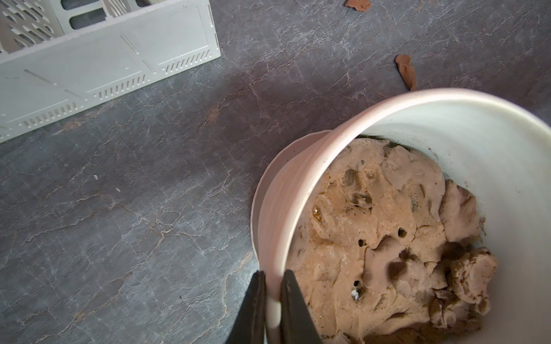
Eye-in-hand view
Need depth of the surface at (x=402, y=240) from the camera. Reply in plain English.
About 5.5 inches from the camera.
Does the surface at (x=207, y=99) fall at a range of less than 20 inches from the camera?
yes
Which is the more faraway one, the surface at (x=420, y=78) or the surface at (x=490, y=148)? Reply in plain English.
The surface at (x=420, y=78) sits farther back.
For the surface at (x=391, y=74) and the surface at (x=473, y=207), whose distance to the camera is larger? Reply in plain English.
That would be the surface at (x=391, y=74).
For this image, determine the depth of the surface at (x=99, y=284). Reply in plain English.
It's 9.0 inches away.
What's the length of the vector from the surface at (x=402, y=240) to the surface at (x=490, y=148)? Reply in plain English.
Around 3.0 inches.
